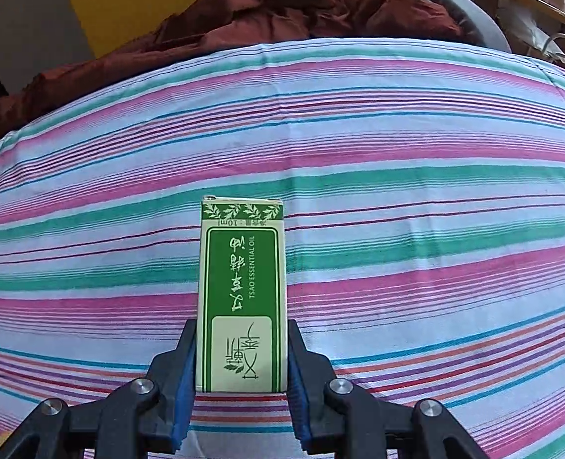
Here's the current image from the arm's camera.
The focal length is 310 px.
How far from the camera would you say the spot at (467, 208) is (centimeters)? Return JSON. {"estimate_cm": 16.0}
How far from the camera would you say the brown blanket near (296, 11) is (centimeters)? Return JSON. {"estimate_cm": 35.1}
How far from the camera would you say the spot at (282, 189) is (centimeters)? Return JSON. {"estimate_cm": 17.5}
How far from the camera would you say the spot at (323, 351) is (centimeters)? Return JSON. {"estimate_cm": 13.4}
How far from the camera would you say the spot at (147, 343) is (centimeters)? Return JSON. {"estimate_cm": 14.0}
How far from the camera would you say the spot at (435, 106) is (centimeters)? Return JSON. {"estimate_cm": 19.8}
